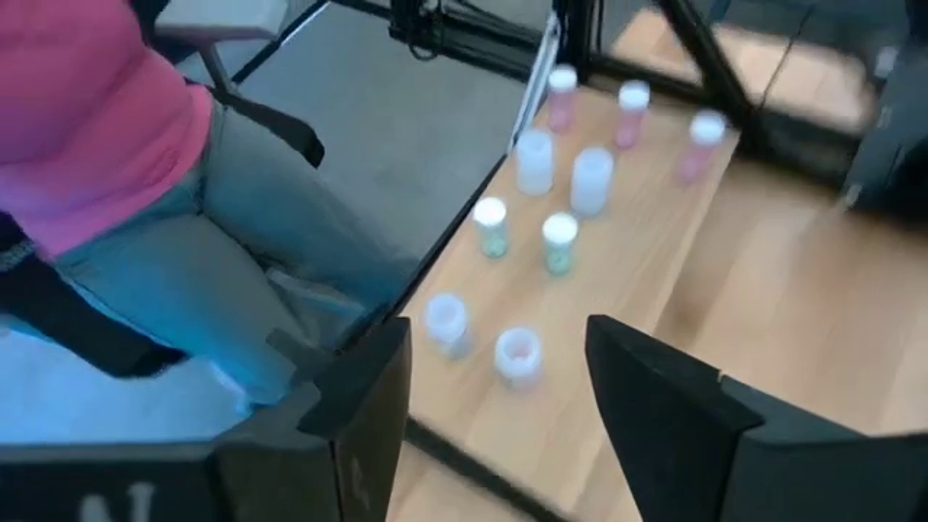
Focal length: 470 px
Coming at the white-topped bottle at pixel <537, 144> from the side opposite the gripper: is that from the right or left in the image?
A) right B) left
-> A
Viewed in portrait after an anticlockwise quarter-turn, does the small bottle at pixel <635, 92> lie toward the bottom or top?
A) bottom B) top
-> B
